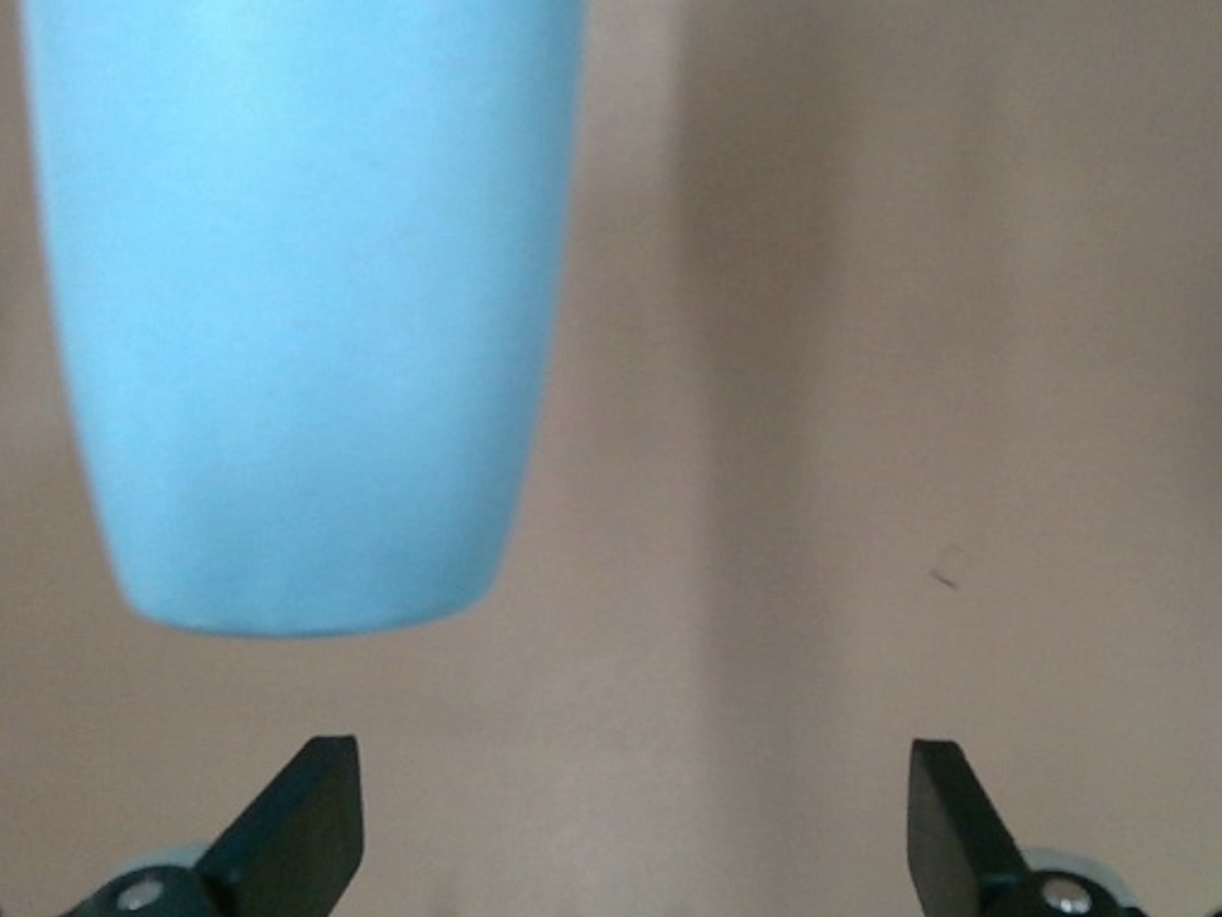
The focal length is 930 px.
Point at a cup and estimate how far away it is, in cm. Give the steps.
Position in the image: (306, 246)
Edge pixels: (49, 247), (560, 247)
Size in the image = 560 − 49 = 511 px
Actual size ≈ 10.1 cm
Distance from the camera = focal length × actual size / size in the image = 930 × 10.1 / 511 = 18.4 cm
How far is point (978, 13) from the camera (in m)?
0.56
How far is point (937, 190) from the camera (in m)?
0.57
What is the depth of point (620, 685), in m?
0.61
